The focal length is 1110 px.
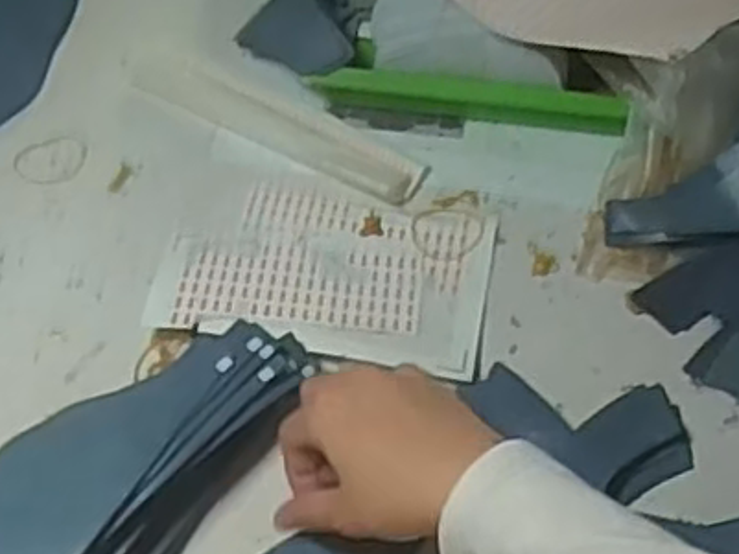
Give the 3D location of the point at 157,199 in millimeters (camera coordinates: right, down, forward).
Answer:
(-127, -46, 656)

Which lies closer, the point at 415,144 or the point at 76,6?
the point at 415,144

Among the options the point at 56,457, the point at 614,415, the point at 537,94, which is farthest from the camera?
the point at 537,94

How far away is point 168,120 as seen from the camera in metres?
0.684

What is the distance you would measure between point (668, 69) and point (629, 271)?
0.385 feet

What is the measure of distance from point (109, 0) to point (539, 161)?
1.042 ft

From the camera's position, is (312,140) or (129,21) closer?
(312,140)

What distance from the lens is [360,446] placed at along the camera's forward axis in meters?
0.467

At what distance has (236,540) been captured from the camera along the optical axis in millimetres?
536

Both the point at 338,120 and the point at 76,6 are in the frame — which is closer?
the point at 338,120

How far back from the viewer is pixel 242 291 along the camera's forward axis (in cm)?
60.3

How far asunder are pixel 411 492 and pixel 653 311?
211 mm

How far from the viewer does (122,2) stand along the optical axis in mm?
746

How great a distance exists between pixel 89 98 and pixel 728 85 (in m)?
0.384

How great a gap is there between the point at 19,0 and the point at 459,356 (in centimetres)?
40.8

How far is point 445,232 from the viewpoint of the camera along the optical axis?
0.636 meters

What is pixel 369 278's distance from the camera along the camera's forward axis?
61.7 centimetres

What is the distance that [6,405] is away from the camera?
1.920 ft

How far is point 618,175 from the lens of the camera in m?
0.626

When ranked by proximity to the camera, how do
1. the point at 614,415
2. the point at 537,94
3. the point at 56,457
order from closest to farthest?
the point at 56,457
the point at 614,415
the point at 537,94

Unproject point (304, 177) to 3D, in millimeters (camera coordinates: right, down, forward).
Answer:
(-38, -59, 652)

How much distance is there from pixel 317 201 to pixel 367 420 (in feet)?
0.679

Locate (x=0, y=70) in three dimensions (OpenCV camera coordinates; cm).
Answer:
(-24.3, -13.6, 71.5)
